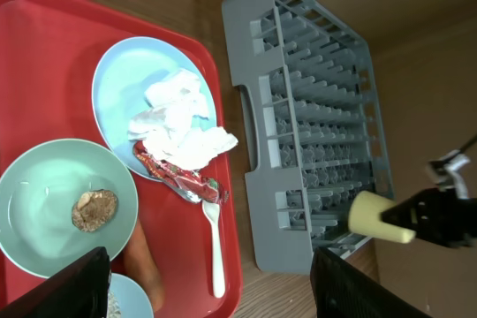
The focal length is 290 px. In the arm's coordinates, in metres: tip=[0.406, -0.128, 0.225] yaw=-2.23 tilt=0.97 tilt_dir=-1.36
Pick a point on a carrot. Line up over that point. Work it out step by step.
Carrot: at (140, 268)
Where the gripper would land: (39, 236)
Error right in the image ≈ 0.091 m
Error up in the image ≈ -0.033 m
Image right, in the arm's axes = (cos(yaw), sin(yaw)) = (cos(-2.23), sin(-2.23)) = (-0.612, -0.790)
Image up, in the arm's axes = (-sin(yaw), cos(yaw)) = (0.790, -0.612)
Move = error right × image right + error up × image up = 0.091 × (-0.612, -0.790) + (-0.033) × (0.790, -0.612) = (-0.082, -0.052) m
Target = tip + move = (0.406, -0.128) + (-0.082, -0.052) = (0.324, -0.180) m
Distance to move = √((-0.082)² + (-0.052)²) = 0.097 m
Lined up before the move (within 0.02 m)? 0.097 ≥ 0.02, so no
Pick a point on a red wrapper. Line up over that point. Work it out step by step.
Red wrapper: at (184, 179)
Where the gripper would land: (39, 236)
Error right in the image ≈ 0.146 m
Error up in the image ≈ 0.068 m
Image right, in the arm's axes = (cos(yaw), sin(yaw)) = (cos(-2.23), sin(-2.23)) = (-0.612, -0.790)
Image up, in the arm's axes = (-sin(yaw), cos(yaw)) = (0.790, -0.612)
Move = error right × image right + error up × image up = 0.146 × (-0.612, -0.790) + 0.068 × (0.790, -0.612) = (-0.036, -0.157) m
Target = tip + move = (0.406, -0.128) + (-0.036, -0.157) = (0.370, -0.285) m
Distance to move = √((-0.036)² + (-0.157)²) = 0.161 m
Lined up before the move (within 0.02 m)? 0.161 ≥ 0.02, so no
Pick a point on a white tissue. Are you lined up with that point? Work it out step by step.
White tissue: at (178, 144)
Where the gripper would land: (39, 236)
Error right in the image ≈ 0.132 m
Error up in the image ≈ 0.109 m
Image right, in the arm's axes = (cos(yaw), sin(yaw)) = (cos(-2.23), sin(-2.23)) = (-0.612, -0.790)
Image up, in the arm's axes = (-sin(yaw), cos(yaw)) = (0.790, -0.612)
Move = error right × image right + error up × image up = 0.132 × (-0.612, -0.790) + 0.109 × (0.790, -0.612) = (0.005, -0.171) m
Target = tip + move = (0.406, -0.128) + (0.005, -0.171) = (0.411, -0.299) m
Distance to move = √(0.005² + (-0.171)²) = 0.171 m
Lined up (within 0.02 m)? 0.171 ≥ 0.02, so no
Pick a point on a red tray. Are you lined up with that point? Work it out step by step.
Red tray: at (42, 39)
Where the gripper would land: (39, 236)
Error right in the image ≈ -0.022 m
Error up in the image ≈ 0.197 m
Image right, in the arm's axes = (cos(yaw), sin(yaw)) = (cos(-2.23), sin(-2.23)) = (-0.612, -0.790)
Image up, in the arm's axes = (-sin(yaw), cos(yaw)) = (0.790, -0.612)
Move = error right × image right + error up × image up = -0.022 × (-0.612, -0.790) + 0.197 × (0.790, -0.612) = (0.169, -0.103) m
Target = tip + move = (0.406, -0.128) + (0.169, -0.103) = (0.575, -0.231) m
Distance to move = √(0.169² + (-0.103)²) = 0.198 m
Lined up (within 0.02 m)? 0.198 ≥ 0.02, so no
